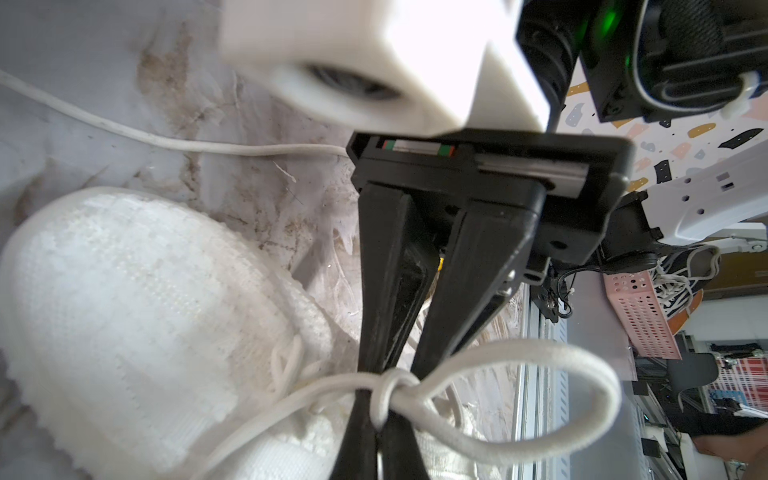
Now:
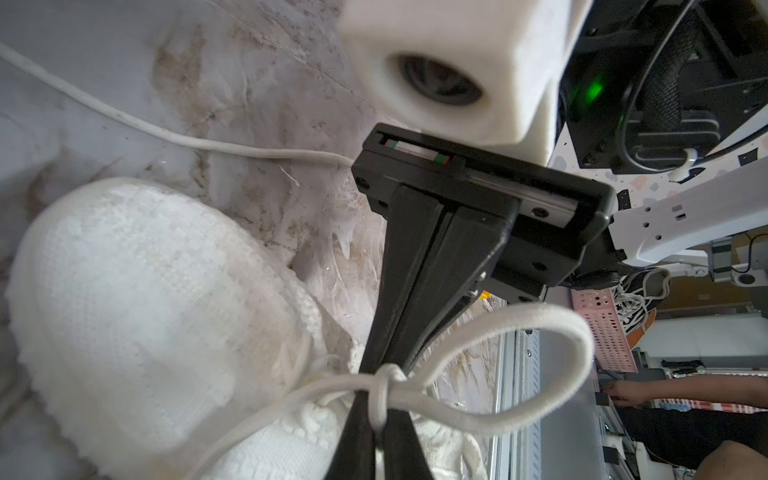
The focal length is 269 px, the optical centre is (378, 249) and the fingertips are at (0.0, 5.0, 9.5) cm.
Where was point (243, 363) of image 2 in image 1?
[234, 370]
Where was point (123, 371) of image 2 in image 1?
[106, 384]
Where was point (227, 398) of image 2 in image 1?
[214, 408]
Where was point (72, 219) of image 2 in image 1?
[45, 233]
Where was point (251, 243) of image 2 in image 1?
[238, 246]
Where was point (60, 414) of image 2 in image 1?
[52, 427]
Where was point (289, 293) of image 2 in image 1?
[280, 296]
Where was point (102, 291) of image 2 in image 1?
[81, 305]
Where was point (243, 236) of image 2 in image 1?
[229, 240]
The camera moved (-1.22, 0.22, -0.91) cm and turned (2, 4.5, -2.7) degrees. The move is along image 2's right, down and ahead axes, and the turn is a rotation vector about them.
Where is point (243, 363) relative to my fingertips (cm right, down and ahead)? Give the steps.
Same point in image 1: (234, 370)
Lens distortion: small
Corrected for the turn = (234, 370) rotated by (-2, -4.5, 2.7) degrees = (197, 380)
Disparity in x = 197 − 243 = -46 px
Pixels from centre = 197 − 378 = -181 px
Depth = (focal length × move right − pixels from centre × move ahead) / disparity = (269 × (-1.22) − (-181) × (-0.91)) / (-46) = (-328.18 − 164.71) / (-46) = -492.89 / (-46) = 10.7 cm
Right of the camera ≈ -5.4 cm
Down from the camera ≈ 4.2 cm
From the fingertips = (right, down, depth) − fingertips = (-5.4, 4.2, 10.7) − (0.0, 5.0, 9.5) = (-5.4, -0.8, 1.2) cm
Between the fingers? no
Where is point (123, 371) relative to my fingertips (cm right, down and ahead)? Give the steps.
Same point in image 1: (106, 384)
Lens distortion: small
Corrected for the turn = (106, 384) rotated by (-2, -4.5, 2.7) degrees = (46, 394)
Disparity in x = 46 − 123 = -77 px
Pixels from centre = 46 − 378 = -332 px
Depth = (focal length × move right − pixels from centre × move ahead) / disparity = (269 × (-1.22) − (-332) × (-0.91)) / (-77) = (-328.18 − 302.12) / (-77) = -630.3 / (-77) = 8.2 cm
Right of the camera ≈ -7.8 cm
Down from the camera ≈ 3.5 cm
From the fingertips = (right, down, depth) − fingertips = (-7.8, 3.5, 8.2) − (0.0, 5.0, 9.5) = (-7.8, -1.5, -1.3) cm
Between the fingers? no
